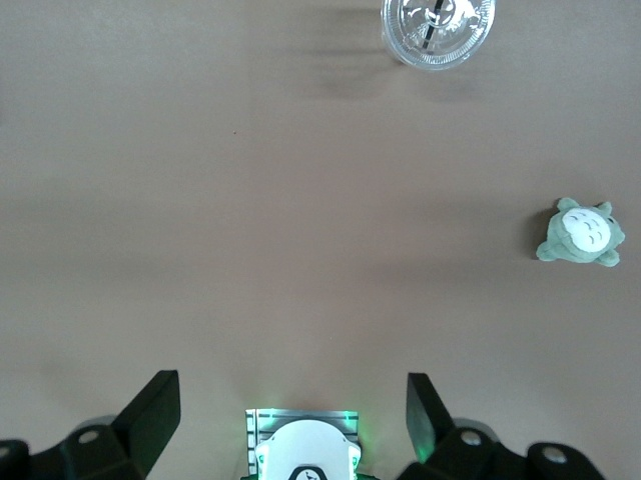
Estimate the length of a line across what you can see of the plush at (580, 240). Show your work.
Real span ≈ 7.8 cm
Endpoints: (578, 262), (584, 206)
Span in pixels = sqrt((584 - 578)^2 + (262 - 206)^2) = 56 px
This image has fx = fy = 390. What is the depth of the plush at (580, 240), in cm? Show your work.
Depth = focal length * real span / span in pixels = 390 * 7.8 / 56 = 54.3 cm
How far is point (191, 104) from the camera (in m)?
0.497
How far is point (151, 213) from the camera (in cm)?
54.8
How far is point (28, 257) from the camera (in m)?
0.569
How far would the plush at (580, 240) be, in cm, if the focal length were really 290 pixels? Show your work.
Depth = focal length * real span / span in pixels = 290 * 7.8 / 56 = 40.4 cm
